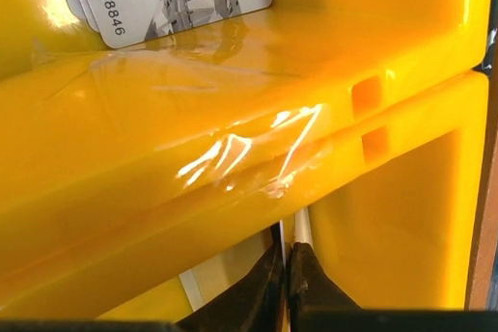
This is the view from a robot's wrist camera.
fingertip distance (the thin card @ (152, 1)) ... 8.8 cm
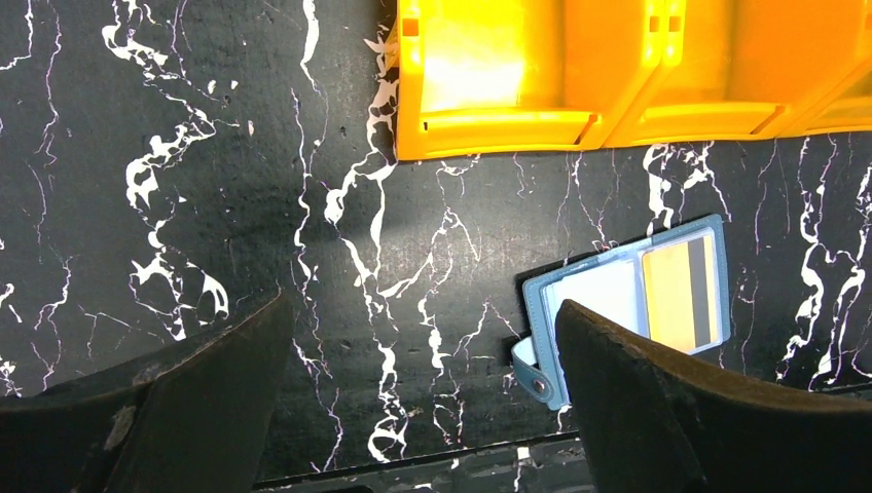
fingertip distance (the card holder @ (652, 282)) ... 22.7 cm
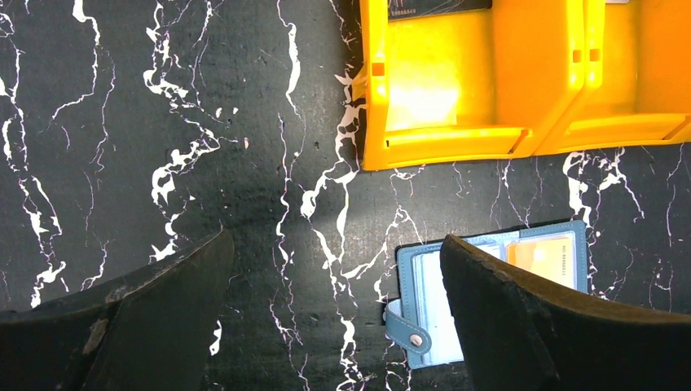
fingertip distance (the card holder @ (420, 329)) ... 14.5 cm
